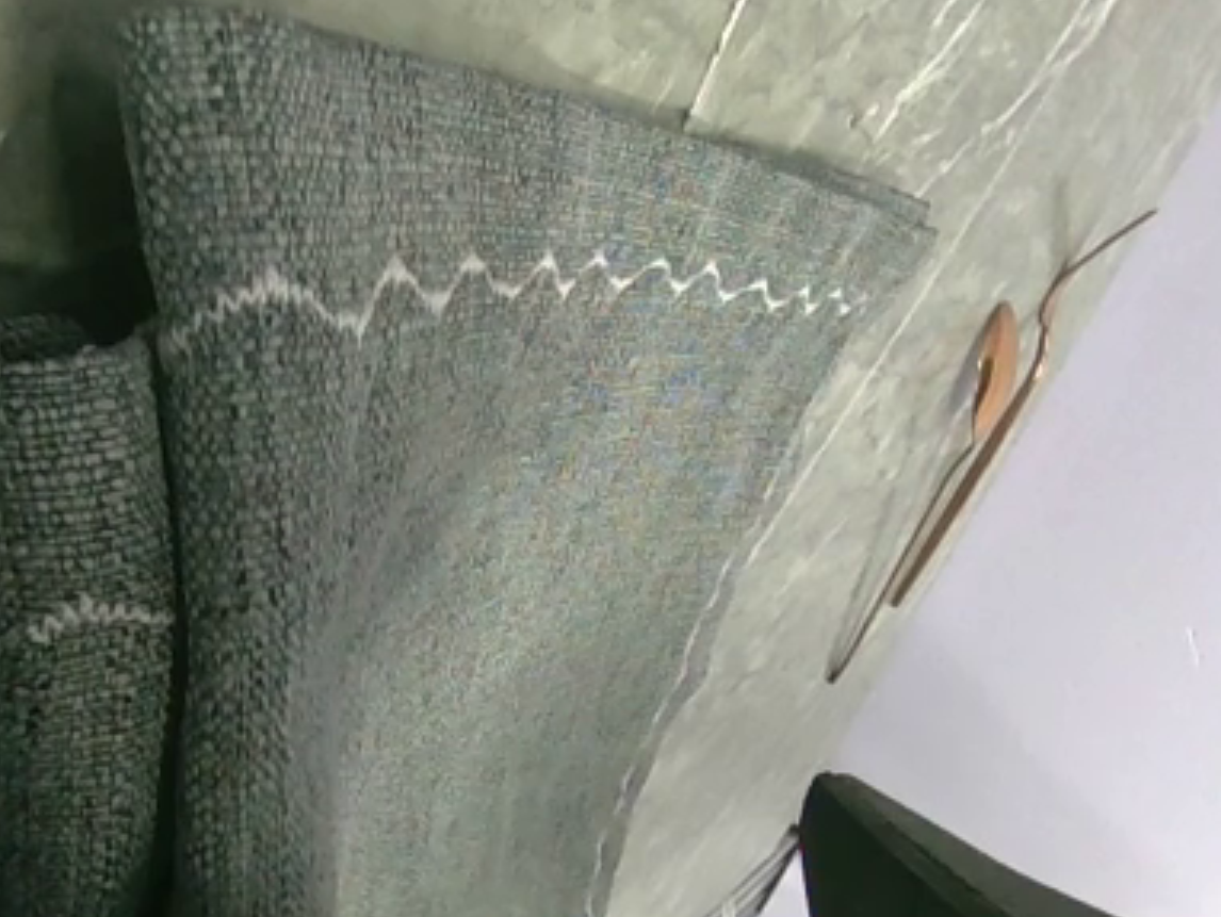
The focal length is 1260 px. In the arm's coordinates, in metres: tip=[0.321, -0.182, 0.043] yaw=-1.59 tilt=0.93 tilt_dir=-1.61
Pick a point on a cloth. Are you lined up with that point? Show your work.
Cloth: at (497, 343)
Going straight down, the gripper lands at: (222, 644)
Gap right in the image ≈ 0.041 m
Gap up in the image ≈ 0.030 m
Image right, in the arm's axes = (cos(yaw), sin(yaw)) = (cos(-1.59), sin(-1.59)) = (-0.019, -1.000)
Image up, in the arm's axes = (-sin(yaw), cos(yaw)) = (1.000, -0.019)
Move = gap right * image right + gap up * image up = 0.041 * (-0.019, -1.000) + 0.030 * (1.000, -0.019) = (0.029, -0.042) m
New position = tip + move = (0.321, -0.182) + (0.029, -0.042) = (0.350, -0.224) m
Length of the move = sqrt(0.029^2 + (-0.042)^2) = 0.051 m
Lined up (within 0.02 m)? 0.051 >= 0.02, so no
